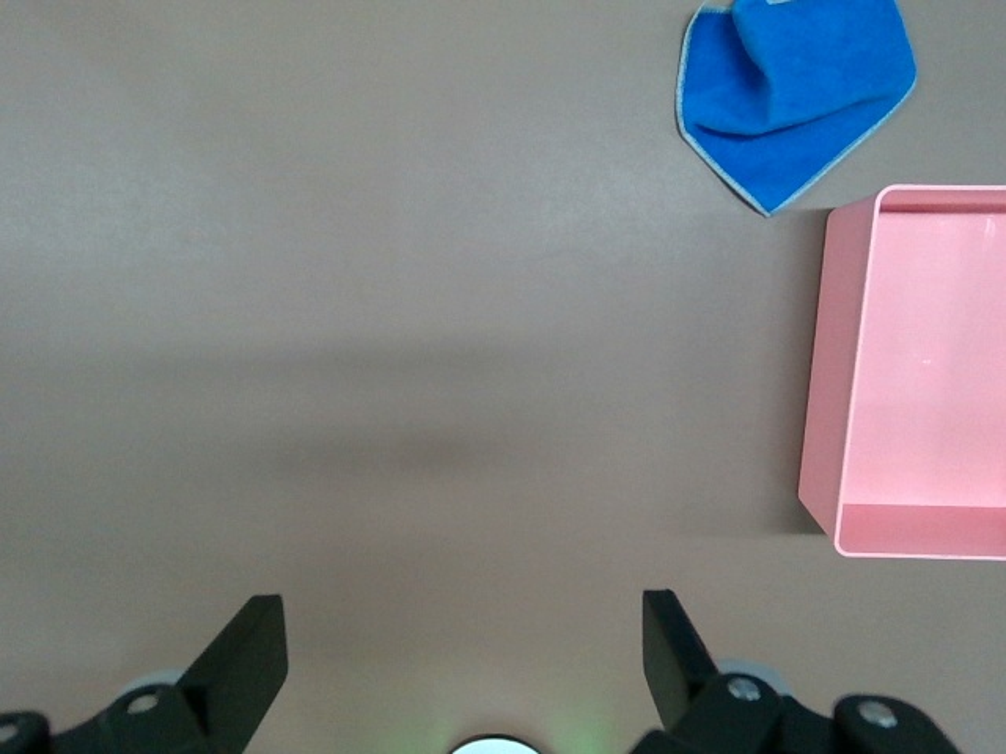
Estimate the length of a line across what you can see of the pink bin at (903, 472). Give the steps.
Real size ≈ 32.7 cm
Edges: (902, 186), (902, 556)
Apparent size = 556 − 186 = 370 px
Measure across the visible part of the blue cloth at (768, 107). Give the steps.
Real size ≈ 19.7 cm
Edges: (678, 107), (896, 107)
Apparent size = 896 − 678 = 218 px
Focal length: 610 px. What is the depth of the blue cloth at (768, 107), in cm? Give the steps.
Distance from the camera = focal length × real size ÷ apparent size = 610 × 19.7 ÷ 218 = 55.1 cm
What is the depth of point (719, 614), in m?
0.667
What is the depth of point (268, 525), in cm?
67.4
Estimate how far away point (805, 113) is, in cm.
53.8
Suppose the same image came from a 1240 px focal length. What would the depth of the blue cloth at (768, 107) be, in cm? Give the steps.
Distance from the camera = focal length × real size ÷ apparent size = 1240 × 19.7 ÷ 218 = 112.1 cm
